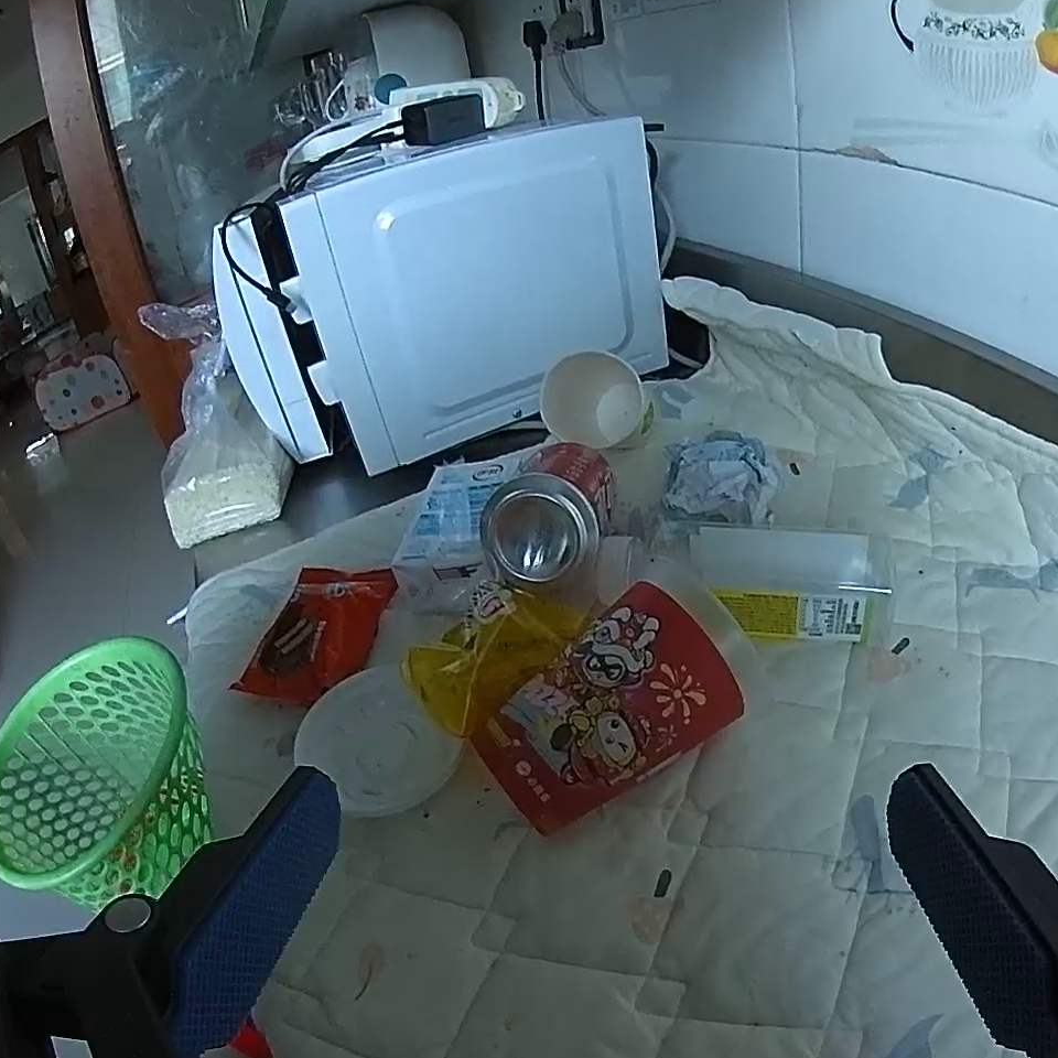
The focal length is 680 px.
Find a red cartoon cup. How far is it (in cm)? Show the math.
Position in the image: (610, 713)
Endpoints: (504, 793), (708, 633)
Size in the image = √((708 - 504)² + (793 - 633)²) = 259 px
True size ≈ 10.6 cm
Depth = focal length · true size / size in the image = 680 · 10.6 / 259 = 27.8 cm
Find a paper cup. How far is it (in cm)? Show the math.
Position in the image: (597, 399)
Endpoints: (541, 387), (652, 413)
Size in the image = √((652 - 541)² + (413 - 387)²) = 114 px
True size ≈ 8.0 cm
Depth = focal length · true size / size in the image = 680 · 8.0 / 114 = 47.7 cm
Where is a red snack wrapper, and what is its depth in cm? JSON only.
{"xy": [316, 641], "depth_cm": 36.3}
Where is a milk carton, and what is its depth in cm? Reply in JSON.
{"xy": [445, 519], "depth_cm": 41.4}
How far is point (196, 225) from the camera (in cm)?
96.4
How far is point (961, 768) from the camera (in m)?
0.287
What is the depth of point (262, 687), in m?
0.362
